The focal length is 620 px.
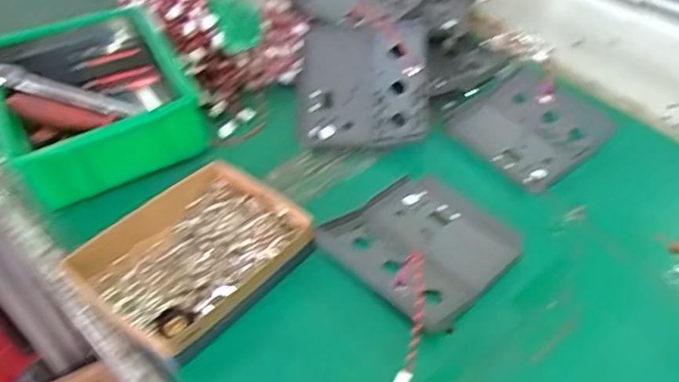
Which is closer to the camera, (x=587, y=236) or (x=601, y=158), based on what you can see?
(x=587, y=236)

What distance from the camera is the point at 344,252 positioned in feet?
1.996

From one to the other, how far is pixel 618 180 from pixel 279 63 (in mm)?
438

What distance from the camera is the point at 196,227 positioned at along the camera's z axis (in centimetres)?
62.9

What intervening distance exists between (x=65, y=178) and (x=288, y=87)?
0.265 m

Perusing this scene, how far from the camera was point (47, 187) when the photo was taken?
647 millimetres

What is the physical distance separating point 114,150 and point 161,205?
7.5 centimetres

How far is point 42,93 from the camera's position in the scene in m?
0.713

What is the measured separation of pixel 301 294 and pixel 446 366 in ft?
0.502

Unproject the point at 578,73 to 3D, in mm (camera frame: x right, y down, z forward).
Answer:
(336, -166, 824)

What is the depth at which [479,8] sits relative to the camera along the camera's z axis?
0.922m

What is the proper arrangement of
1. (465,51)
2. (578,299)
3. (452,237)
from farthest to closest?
(465,51) → (452,237) → (578,299)

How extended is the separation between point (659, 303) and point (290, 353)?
1.166ft

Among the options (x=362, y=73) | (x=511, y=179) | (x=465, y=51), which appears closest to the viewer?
(x=511, y=179)

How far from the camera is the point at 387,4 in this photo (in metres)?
0.864

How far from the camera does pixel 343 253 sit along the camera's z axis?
0.608 metres

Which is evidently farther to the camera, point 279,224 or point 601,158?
point 601,158

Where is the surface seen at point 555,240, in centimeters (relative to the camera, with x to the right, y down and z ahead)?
(22.4, 5.1, 61.0)

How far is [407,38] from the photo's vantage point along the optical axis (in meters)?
0.753

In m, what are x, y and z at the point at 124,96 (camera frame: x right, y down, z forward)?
(-0.231, -0.105, 0.740)

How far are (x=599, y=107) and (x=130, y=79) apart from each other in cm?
55.6

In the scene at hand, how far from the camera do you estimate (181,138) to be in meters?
0.683
